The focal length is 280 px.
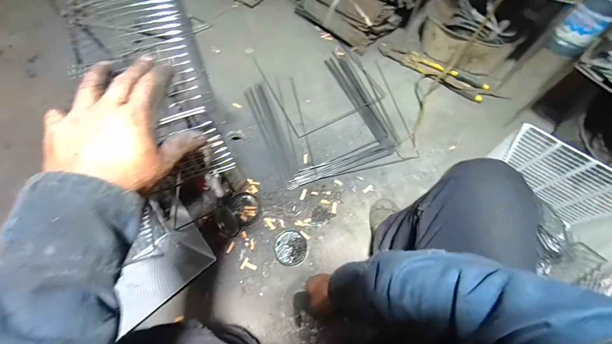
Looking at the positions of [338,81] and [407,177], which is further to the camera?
[338,81]

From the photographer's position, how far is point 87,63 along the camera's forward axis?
46.9 centimetres

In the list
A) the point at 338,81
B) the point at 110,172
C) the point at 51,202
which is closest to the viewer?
the point at 51,202

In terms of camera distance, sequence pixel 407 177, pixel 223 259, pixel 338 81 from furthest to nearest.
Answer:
pixel 338 81 → pixel 407 177 → pixel 223 259

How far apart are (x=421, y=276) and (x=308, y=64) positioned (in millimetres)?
910

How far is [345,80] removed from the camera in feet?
3.42

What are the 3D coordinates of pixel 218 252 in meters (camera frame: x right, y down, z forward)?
(-0.254, 0.235, 0.807)

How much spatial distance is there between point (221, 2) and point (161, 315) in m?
1.20

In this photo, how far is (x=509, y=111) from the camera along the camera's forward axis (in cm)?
97.6

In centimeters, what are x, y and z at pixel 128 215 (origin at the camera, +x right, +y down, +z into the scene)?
(-13.6, 3.3, 21.3)

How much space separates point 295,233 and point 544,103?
988 millimetres

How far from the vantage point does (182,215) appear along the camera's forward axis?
2.687 feet

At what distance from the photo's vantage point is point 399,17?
102.8 cm

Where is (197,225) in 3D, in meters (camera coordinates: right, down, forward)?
(-0.326, 0.161, 0.832)

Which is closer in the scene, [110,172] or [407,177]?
[110,172]

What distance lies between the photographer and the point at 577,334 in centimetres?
21.4

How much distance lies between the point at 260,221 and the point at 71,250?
672 millimetres

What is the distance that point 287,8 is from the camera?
1.14 m

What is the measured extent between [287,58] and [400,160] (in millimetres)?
583

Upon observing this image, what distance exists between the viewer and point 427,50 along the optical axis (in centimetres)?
104.9

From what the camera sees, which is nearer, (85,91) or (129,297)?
(85,91)

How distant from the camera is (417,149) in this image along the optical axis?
3.002 ft

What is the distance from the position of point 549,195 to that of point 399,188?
0.38 m
